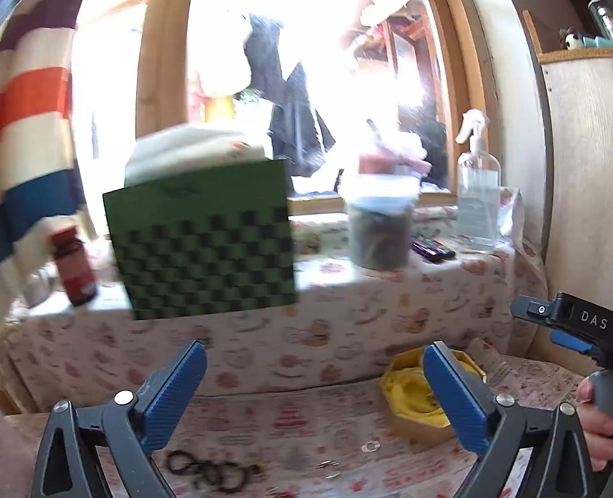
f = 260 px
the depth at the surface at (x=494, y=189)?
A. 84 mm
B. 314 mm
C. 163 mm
B.
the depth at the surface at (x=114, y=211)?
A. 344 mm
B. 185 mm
B.
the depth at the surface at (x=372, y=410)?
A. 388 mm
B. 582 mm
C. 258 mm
C.
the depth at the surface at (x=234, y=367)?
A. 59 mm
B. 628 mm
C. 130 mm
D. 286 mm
D.
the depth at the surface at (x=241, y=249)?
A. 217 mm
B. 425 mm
A.
